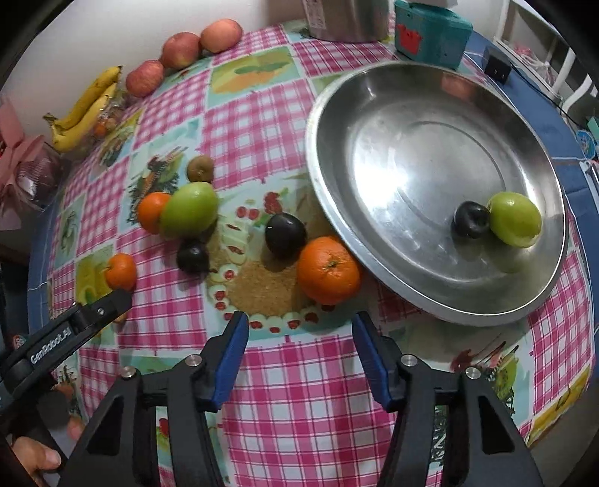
Input: At what distance from the camera does the dark plum @ x=470, y=219 appear? A rough figure will do.
Output: around 12 centimeters
Input: Would you say pixel x=248, y=252 is behind the orange @ x=330, y=270, depth-wise, from the camera's view?
Output: yes
Input: Range to pixel x=163, y=413? A rough figure will do.
Output: around 14 centimeters
Input: Which would the camera see as farther away: pixel x=446, y=179 or pixel x=428, y=358?
Output: pixel x=446, y=179
Input: Taking depth into account, what's the distance between the dark plum @ x=470, y=219 and the orange @ x=330, y=270? A rough figure will do.
Output: around 10 centimeters
Input: What is the depth value of pixel x=280, y=199? A rough figure will do.
Output: around 17 centimeters
Input: Judging from the image, how far is pixel x=163, y=413 from pixel x=203, y=312? A rough figure will do.
Output: around 11 centimeters
